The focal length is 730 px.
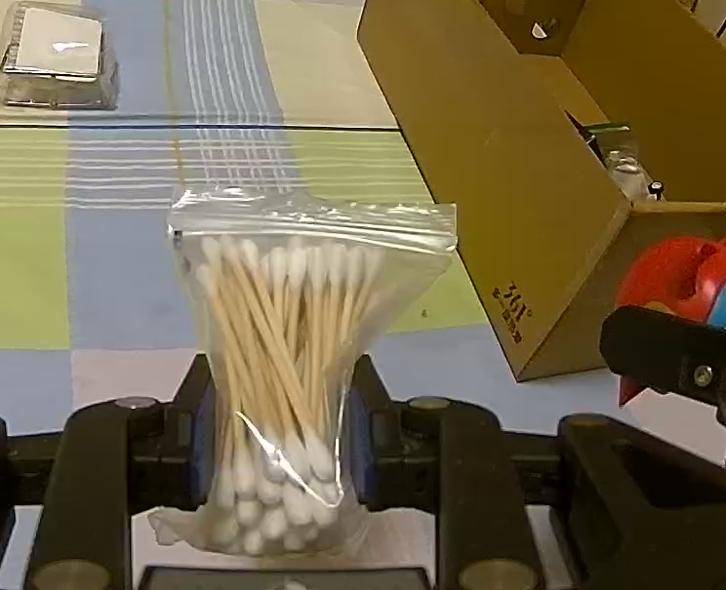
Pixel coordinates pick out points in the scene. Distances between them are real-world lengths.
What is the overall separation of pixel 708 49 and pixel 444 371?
31.3 centimetres

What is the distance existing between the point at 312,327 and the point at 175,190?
29.2cm

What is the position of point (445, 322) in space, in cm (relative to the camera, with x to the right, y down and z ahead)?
(4.5, 1.5, 39.9)

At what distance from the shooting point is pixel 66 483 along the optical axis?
7.8 centimetres

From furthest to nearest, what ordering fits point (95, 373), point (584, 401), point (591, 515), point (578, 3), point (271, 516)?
point (578, 3) > point (584, 401) > point (95, 373) > point (271, 516) > point (591, 515)

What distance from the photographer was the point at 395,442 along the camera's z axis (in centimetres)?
10.4

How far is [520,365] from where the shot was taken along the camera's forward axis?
37.7 centimetres

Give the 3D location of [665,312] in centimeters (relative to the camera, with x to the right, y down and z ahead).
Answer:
(8.0, 0.6, 18.2)

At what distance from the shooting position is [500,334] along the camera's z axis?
39.6 cm

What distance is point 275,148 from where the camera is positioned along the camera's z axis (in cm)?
45.6

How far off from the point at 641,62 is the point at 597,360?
0.284 meters

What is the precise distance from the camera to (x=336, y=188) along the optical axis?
44.6 cm

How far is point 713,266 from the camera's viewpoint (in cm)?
18.0

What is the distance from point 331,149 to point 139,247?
155 mm

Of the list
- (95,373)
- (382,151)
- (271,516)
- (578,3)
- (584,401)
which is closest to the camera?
(271,516)

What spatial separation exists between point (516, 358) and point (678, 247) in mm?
200

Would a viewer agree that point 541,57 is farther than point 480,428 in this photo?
Yes

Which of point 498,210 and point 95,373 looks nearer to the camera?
point 95,373

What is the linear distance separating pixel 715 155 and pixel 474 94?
212 mm

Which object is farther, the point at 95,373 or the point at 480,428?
the point at 95,373

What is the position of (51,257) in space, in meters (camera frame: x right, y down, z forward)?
(-0.160, -0.016, 0.353)

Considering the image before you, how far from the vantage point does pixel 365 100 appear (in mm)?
516

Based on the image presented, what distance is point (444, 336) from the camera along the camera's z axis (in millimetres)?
392
